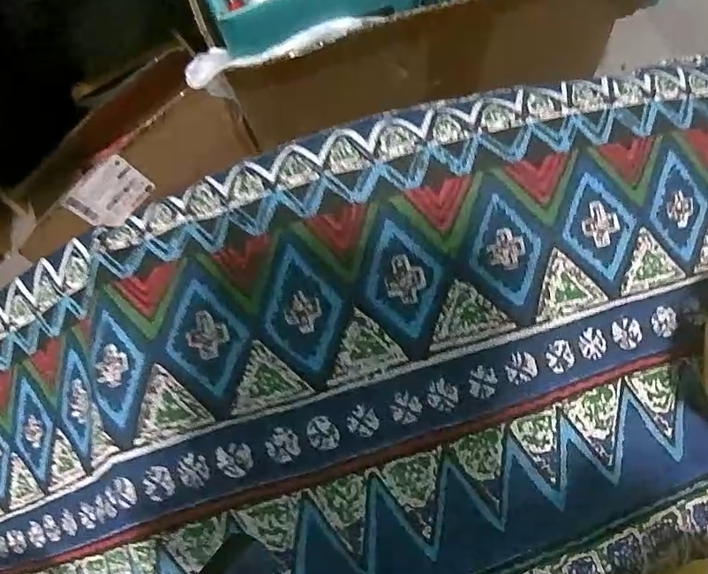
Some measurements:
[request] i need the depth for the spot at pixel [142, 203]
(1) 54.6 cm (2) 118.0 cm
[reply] (1) 54.6 cm
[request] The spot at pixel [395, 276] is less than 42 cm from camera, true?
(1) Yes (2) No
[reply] (1) Yes
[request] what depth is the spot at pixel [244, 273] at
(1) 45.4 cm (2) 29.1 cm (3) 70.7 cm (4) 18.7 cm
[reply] (4) 18.7 cm
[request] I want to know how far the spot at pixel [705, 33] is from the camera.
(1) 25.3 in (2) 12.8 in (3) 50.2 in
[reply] (1) 25.3 in
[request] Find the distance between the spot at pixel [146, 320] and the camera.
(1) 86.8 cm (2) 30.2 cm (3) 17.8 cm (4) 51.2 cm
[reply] (3) 17.8 cm
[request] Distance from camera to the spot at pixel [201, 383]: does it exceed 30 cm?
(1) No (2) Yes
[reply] (1) No
